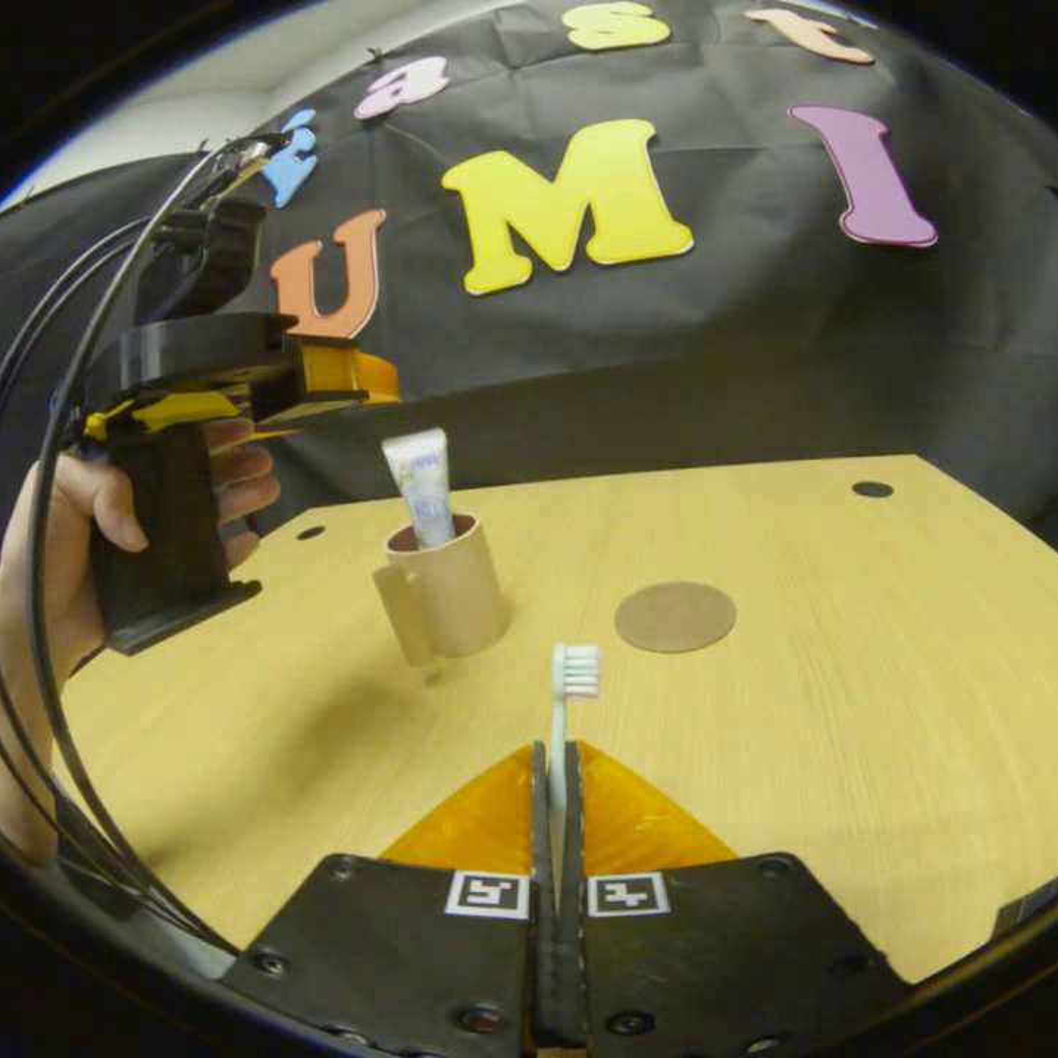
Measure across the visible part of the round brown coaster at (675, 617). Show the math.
True size ≈ 9.2 cm
Edge pixels: (614, 617), (735, 617)
Apparent size = 735 - 614 = 121 px
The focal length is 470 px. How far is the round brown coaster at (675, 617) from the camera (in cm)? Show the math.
Depth = focal length * true size / apparent size = 470 * 9.2 / 121 = 35.7 cm
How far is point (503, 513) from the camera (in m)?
0.66
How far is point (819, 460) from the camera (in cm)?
61.8
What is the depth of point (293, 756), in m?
0.26
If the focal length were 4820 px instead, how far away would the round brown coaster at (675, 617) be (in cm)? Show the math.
Depth = focal length * true size / apparent size = 4820 * 9.2 / 121 = 366.5 cm
